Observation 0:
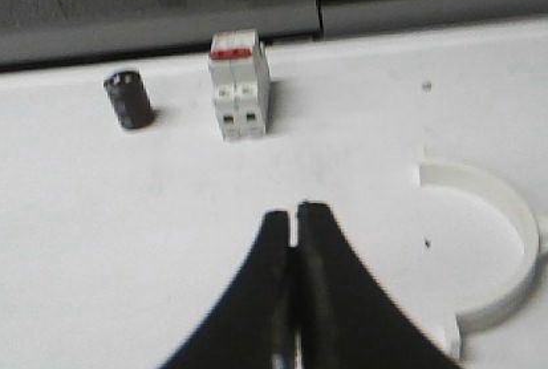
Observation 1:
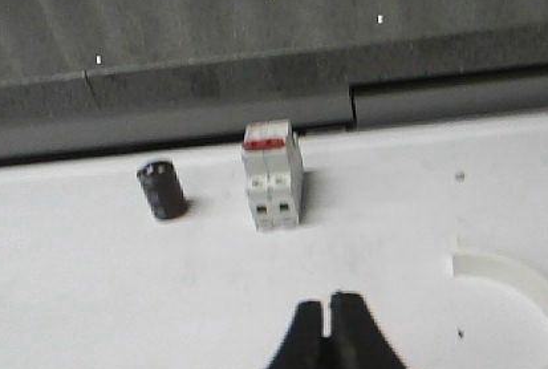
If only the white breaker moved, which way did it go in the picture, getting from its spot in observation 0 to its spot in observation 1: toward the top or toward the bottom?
Toward the bottom
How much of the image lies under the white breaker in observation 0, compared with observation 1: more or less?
More
